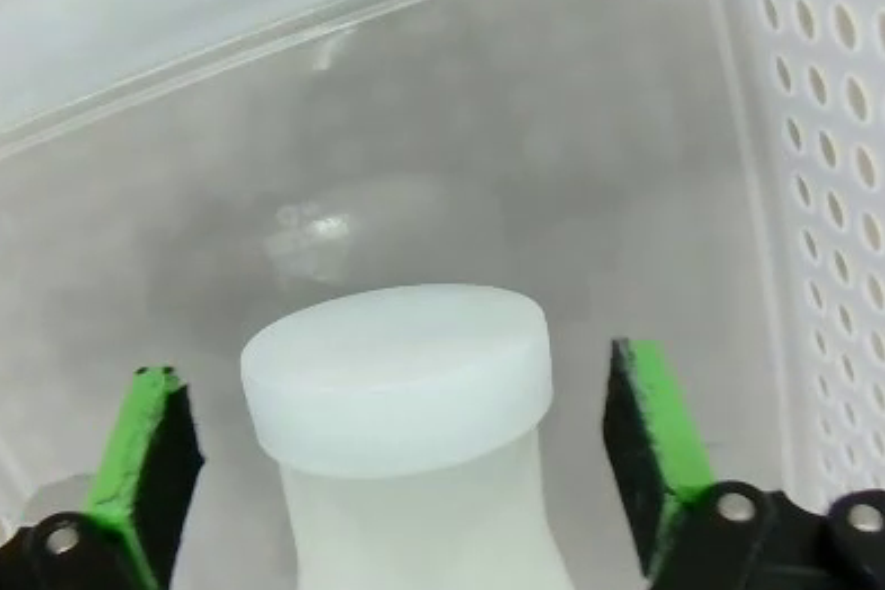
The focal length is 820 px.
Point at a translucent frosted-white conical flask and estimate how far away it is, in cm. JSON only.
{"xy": [397, 401], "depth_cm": 11.5}
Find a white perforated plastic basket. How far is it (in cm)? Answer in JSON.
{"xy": [687, 82], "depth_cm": 15.4}
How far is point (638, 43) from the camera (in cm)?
15.1
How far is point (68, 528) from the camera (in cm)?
9.2
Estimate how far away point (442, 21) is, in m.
0.149
